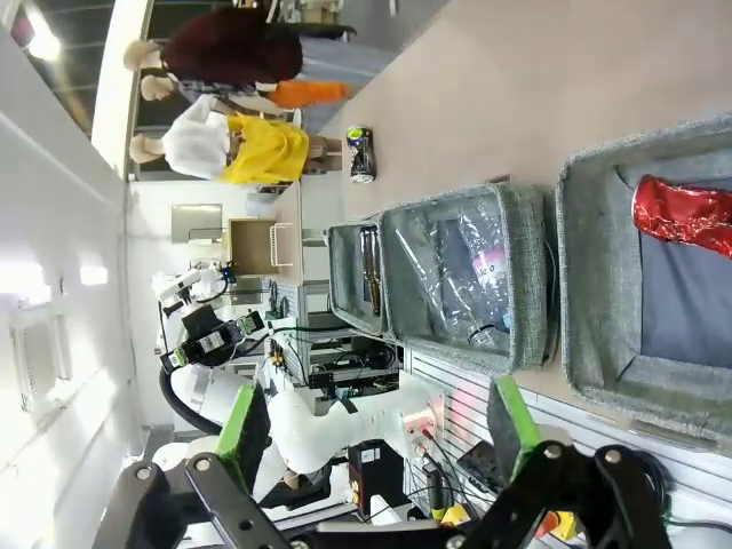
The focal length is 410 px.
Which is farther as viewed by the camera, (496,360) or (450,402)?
(450,402)

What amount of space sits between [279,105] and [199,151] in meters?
0.551

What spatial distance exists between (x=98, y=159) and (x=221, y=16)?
328.3cm

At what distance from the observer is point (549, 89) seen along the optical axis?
432mm

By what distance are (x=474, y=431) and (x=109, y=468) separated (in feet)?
12.806

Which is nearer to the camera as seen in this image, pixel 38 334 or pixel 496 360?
pixel 496 360

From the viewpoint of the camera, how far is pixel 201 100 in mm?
2306

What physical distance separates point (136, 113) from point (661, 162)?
625.8 cm

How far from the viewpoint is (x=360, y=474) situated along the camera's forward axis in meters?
2.242

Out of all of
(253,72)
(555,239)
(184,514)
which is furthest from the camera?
(253,72)

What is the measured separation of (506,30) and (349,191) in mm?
656

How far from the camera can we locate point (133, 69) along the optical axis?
5.514ft

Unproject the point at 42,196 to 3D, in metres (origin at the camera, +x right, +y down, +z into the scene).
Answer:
(-2.485, -0.675, 2.431)

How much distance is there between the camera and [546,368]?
484 millimetres

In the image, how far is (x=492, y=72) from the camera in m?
0.523

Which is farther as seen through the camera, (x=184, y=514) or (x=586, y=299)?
(x=586, y=299)

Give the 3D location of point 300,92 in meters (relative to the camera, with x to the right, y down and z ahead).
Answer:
(-0.385, -1.115, 2.204)

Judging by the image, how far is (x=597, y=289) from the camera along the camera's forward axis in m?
0.369

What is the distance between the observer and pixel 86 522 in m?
2.356

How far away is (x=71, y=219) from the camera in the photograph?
10.111ft

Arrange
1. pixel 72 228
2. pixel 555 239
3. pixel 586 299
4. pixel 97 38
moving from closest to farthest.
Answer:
pixel 586 299 → pixel 555 239 → pixel 72 228 → pixel 97 38

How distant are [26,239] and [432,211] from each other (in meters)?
2.925

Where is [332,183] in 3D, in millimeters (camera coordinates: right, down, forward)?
(-213, -622, 2501)
